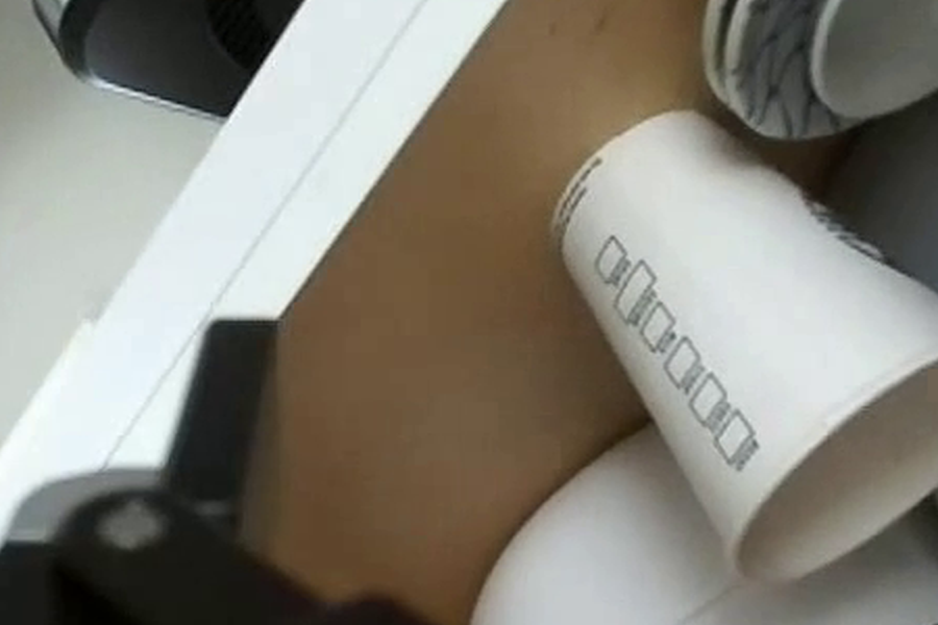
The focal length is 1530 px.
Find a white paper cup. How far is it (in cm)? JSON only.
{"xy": [824, 388], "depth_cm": 31.1}
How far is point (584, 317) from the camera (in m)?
0.425
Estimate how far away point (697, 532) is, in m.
0.451
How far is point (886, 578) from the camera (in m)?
0.422
